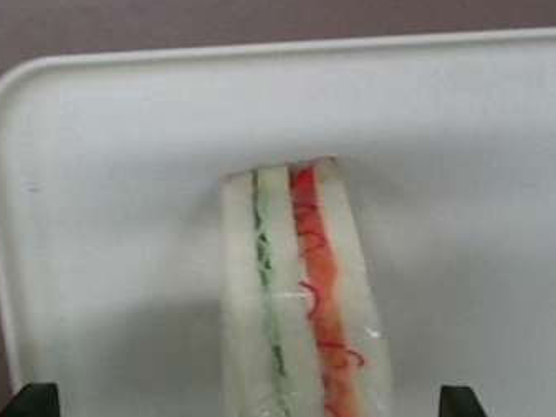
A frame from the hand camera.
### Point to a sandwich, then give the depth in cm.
(306, 363), 21 centimetres

